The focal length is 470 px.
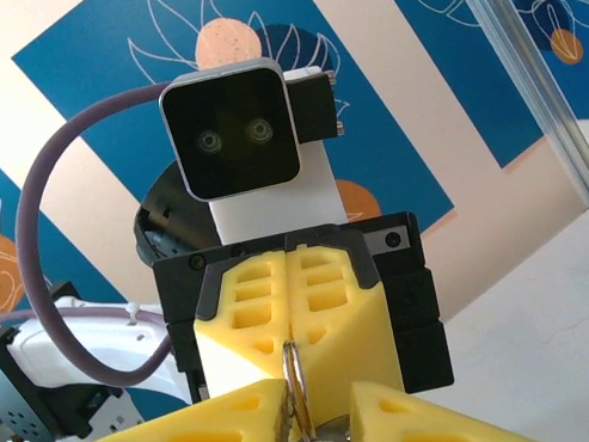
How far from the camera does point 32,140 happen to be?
2.372 feet

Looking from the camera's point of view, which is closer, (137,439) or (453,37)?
(137,439)

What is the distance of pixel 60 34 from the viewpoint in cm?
70.4

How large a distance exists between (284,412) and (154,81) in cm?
72.4

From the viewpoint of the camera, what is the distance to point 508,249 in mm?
850

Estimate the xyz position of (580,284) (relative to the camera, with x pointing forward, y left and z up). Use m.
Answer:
(0.652, -0.411, -0.092)

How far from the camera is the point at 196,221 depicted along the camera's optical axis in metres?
0.251

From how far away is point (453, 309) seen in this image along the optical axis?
0.857 meters

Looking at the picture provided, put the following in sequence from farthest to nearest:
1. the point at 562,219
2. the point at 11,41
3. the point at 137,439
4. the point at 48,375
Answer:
the point at 562,219, the point at 11,41, the point at 48,375, the point at 137,439

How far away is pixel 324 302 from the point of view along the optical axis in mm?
123

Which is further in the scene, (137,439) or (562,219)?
(562,219)

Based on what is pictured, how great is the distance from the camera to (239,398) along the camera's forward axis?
0.081 metres

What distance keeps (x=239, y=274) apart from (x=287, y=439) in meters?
0.062

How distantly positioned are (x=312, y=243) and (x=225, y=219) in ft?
0.130

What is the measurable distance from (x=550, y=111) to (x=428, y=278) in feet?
2.496

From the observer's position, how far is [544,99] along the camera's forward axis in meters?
0.786

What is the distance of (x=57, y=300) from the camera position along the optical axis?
1.362ft

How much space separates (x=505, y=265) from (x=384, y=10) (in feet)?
1.643

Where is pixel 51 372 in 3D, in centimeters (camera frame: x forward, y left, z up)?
(38.0, 19.5, -12.2)

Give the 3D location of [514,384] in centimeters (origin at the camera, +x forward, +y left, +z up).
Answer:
(58.6, -28.4, -21.0)

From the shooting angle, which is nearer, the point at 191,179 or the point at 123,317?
the point at 191,179

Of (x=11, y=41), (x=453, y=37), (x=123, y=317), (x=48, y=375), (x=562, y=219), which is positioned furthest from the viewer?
(x=562, y=219)

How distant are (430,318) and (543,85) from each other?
762 mm
